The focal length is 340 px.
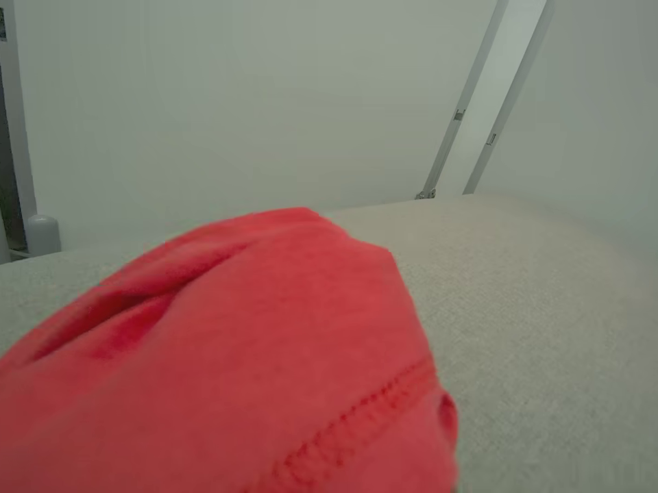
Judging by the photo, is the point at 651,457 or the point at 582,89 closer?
the point at 651,457

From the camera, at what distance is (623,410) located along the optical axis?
0.22 m

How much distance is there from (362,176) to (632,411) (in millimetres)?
748

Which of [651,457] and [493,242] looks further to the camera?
[493,242]

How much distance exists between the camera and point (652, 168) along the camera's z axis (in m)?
0.70

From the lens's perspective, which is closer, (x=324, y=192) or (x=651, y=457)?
(x=651, y=457)

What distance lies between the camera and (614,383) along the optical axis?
0.24 meters

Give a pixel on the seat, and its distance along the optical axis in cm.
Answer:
(553, 307), 31.4 cm

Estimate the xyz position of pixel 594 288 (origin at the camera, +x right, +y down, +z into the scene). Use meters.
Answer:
(0.315, 0.050, 0.381)

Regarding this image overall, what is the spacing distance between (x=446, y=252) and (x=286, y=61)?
1.479 ft

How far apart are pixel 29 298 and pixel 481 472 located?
0.933ft

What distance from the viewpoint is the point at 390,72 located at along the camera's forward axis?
76.2cm

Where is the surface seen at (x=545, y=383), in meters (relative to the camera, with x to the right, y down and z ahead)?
(0.149, 0.095, 0.222)

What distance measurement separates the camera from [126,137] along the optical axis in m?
0.49

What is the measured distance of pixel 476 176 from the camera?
1.05 meters

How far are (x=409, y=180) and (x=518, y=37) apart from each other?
1.578 feet

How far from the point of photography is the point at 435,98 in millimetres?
921

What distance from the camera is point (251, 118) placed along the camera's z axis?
60.3 cm
